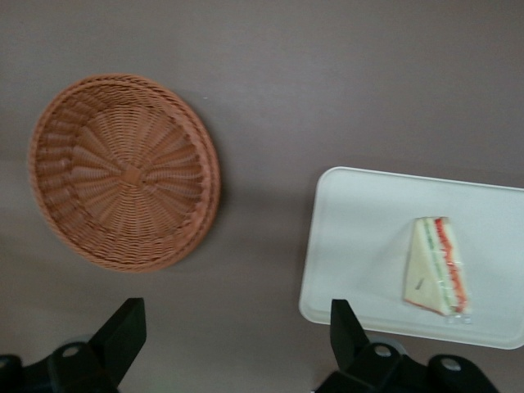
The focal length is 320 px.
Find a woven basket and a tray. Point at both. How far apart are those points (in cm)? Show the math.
Woven basket: pixel (124, 163), depth ≈ 50.0 cm
Tray: pixel (366, 210), depth ≈ 49.8 cm
Difference across the image ≈ 38.8 cm
Depth difference = 50.0 − 49.8 = 0.2 cm
Distance = √(difference across the image² + depth difference²) = √(38.8² + 0.2²) = 38.8 cm
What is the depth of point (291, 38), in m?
0.458
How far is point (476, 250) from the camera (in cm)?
49.8
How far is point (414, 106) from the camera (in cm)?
46.4
